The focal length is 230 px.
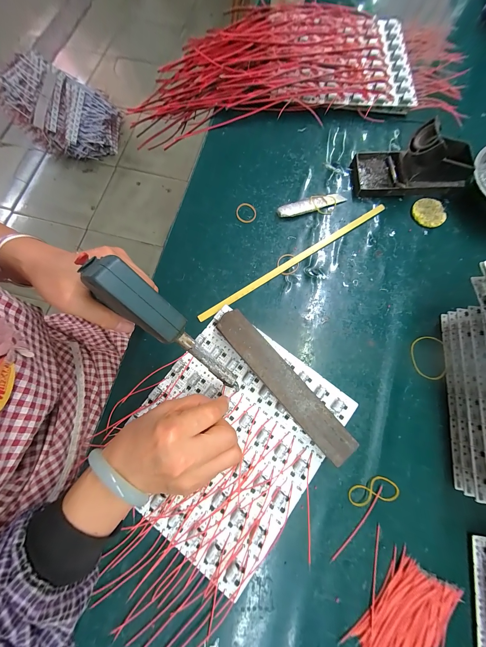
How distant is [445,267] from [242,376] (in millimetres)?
322

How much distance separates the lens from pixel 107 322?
0.22m

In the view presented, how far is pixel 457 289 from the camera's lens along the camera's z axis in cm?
31.1

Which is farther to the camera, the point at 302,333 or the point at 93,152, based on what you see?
the point at 93,152

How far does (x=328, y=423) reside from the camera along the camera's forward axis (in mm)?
245

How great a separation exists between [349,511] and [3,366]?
1.173 ft

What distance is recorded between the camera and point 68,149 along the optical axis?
1202 millimetres

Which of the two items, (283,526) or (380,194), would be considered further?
(380,194)

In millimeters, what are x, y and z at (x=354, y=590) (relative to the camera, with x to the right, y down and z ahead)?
(114, 274, 235)

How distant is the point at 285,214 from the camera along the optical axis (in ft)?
1.08

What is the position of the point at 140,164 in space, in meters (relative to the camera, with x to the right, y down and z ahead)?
(-0.581, -0.899, 1.291)

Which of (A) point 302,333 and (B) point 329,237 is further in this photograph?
(B) point 329,237

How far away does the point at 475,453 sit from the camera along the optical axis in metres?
0.24

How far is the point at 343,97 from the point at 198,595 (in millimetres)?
686

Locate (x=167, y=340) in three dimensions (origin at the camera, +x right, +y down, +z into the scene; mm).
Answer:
(-65, 14, 196)

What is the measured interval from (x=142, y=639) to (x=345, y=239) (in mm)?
504

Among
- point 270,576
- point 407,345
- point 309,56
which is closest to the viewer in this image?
point 270,576

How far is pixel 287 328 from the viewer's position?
0.975 ft

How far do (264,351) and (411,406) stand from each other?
0.19 m

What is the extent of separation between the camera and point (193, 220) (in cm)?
33.4

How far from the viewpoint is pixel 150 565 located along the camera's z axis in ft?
0.77

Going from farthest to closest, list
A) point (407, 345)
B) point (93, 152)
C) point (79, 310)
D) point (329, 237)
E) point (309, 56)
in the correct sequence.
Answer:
1. point (93, 152)
2. point (309, 56)
3. point (329, 237)
4. point (407, 345)
5. point (79, 310)

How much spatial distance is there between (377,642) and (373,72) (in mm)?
744
